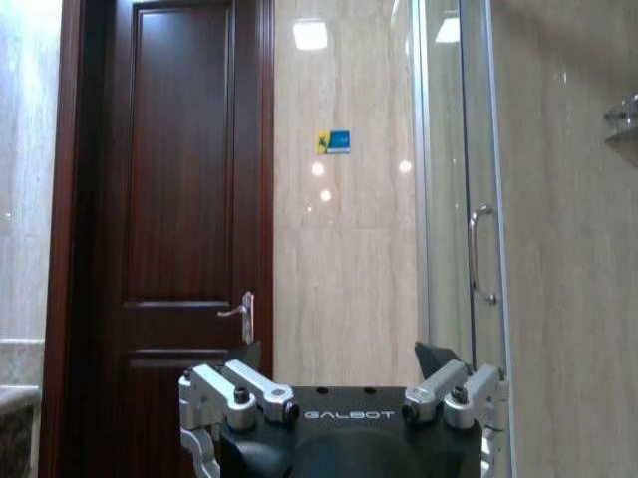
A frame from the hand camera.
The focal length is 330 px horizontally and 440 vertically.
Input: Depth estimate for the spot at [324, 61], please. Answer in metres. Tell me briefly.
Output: Roughly 1.23 metres from the viewpoint.
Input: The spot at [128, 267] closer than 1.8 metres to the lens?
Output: yes
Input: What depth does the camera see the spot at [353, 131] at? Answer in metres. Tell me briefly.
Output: It's roughly 1.20 metres from the lens.
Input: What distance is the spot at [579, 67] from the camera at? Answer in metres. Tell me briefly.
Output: Roughly 1.14 metres.
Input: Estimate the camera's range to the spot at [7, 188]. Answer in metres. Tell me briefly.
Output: It's 1.26 metres away.
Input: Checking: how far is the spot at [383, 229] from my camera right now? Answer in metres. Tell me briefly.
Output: It's 1.16 metres away.
